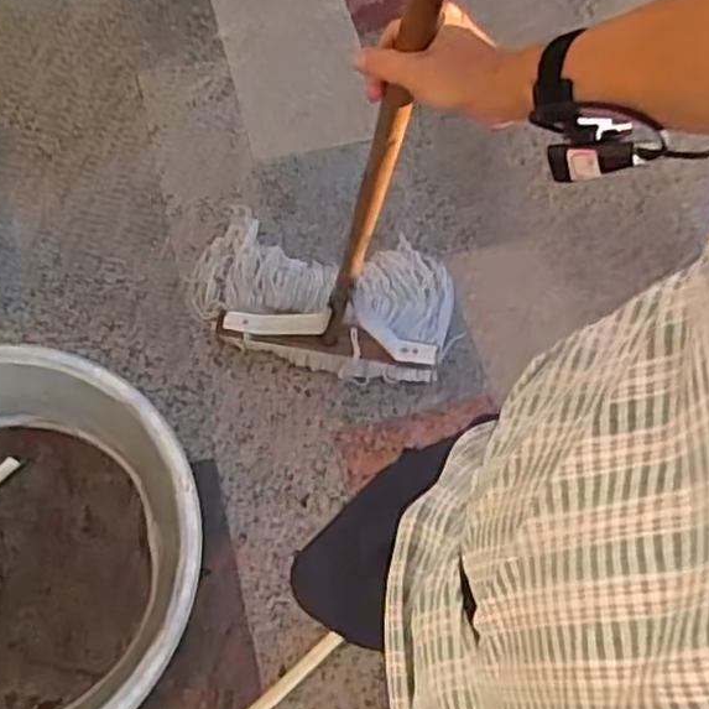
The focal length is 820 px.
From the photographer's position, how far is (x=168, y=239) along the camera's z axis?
1.57 m

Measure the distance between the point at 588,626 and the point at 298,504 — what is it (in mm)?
1109

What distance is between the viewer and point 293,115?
1.71 metres

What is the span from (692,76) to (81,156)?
1.38 metres

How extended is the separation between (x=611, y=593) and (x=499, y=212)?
4.765ft

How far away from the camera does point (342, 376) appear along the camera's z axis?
1487 mm

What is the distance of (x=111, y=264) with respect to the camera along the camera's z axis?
1531mm

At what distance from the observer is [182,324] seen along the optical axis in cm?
149.9

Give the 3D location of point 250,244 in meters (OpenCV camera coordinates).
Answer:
(-0.199, -0.210, 1.551)

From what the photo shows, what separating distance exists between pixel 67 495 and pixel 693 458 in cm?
121.9

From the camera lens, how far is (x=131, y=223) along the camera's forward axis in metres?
1.57

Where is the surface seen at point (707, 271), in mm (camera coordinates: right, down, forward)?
(113, -27, 279)

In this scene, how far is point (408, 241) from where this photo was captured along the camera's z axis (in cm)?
163.8

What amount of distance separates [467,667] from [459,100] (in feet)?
1.39

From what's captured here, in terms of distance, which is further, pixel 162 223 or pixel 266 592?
pixel 162 223

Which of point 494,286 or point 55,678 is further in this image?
point 494,286

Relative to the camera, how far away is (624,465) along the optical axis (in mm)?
308

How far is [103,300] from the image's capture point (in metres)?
1.51

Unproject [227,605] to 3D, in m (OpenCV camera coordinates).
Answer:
(-0.205, 0.400, 1.307)

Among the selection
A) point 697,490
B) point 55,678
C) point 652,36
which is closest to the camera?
point 697,490

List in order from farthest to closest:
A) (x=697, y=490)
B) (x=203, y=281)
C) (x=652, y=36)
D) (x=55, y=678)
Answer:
(x=203, y=281)
(x=55, y=678)
(x=652, y=36)
(x=697, y=490)

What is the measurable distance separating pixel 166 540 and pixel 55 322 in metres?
0.48

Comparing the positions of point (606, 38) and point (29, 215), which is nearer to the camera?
point (606, 38)
